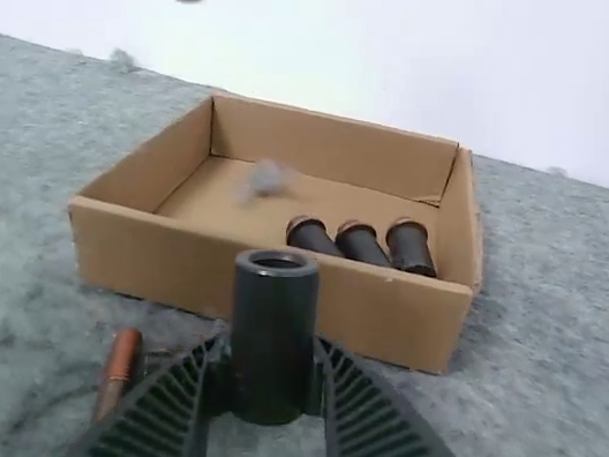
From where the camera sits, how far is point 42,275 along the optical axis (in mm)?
227

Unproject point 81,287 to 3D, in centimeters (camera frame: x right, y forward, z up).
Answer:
(-9.6, 22.3, -2.6)

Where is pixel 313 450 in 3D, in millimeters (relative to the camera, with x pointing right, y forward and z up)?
(3, 169, -73)

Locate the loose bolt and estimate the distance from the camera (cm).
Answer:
(119, 369), 18.1 cm

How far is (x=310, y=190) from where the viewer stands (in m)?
0.321

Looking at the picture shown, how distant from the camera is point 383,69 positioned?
0.422 m

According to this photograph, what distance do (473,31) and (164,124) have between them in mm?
239

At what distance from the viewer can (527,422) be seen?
18.7 cm

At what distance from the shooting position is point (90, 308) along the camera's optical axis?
213 mm

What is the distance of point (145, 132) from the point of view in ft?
1.253

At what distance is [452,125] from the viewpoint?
0.417 meters

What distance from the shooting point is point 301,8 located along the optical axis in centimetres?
43.0

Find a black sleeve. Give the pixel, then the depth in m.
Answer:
(275, 327), 0.107 m

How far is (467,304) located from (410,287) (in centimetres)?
2.1

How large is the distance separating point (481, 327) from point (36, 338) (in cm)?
18.3

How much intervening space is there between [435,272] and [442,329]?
2.00 inches

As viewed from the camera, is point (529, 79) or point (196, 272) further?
point (529, 79)

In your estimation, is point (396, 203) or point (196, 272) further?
point (396, 203)

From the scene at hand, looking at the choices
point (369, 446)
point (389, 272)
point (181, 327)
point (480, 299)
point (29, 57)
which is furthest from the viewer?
point (29, 57)
